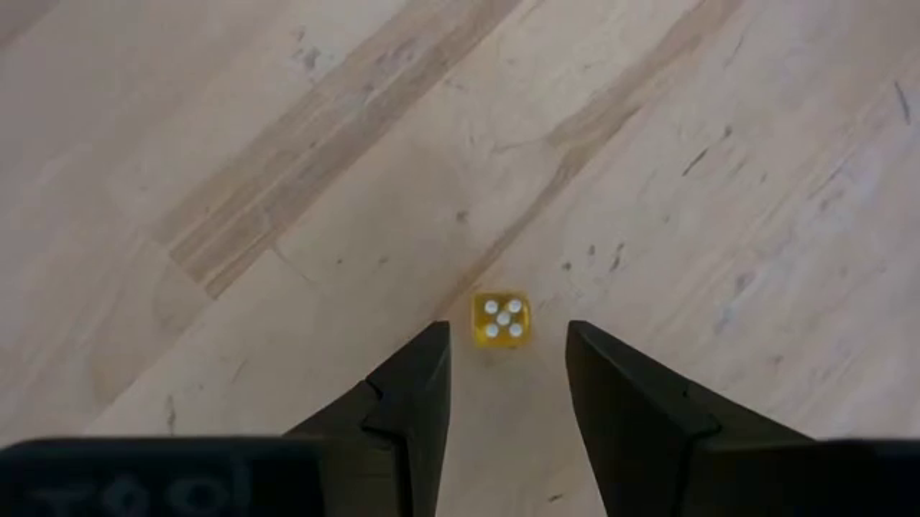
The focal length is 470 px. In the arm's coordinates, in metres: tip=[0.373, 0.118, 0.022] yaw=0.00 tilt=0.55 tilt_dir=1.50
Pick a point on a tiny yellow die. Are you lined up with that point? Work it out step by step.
Tiny yellow die: at (500, 319)
Spot straight below the gripper: (498, 343)
Offset right in the image ≈ 0.001 m
Offset up in the image ≈ 0.007 m
Image right, in the arm's axes = (cos(yaw), sin(yaw)) = (cos(0.00), sin(0.00)) = (1.000, 0.000)
Image up, in the arm's axes = (-sin(yaw), cos(yaw)) = (0.000, 1.000)
Move = offset right × image right + offset up × image up = 0.001 × (1.000, 0.000) + 0.007 × (0.000, 1.000) = (0.001, 0.007) m
Goal = tip + move = (0.373, 0.118) + (0.001, 0.007) = (0.374, 0.125) m
Length of the move = √(0.001² + 0.007²) = 0.007 m
Lined up (within 0.02 m)? 0.007 < 0.02, so yes
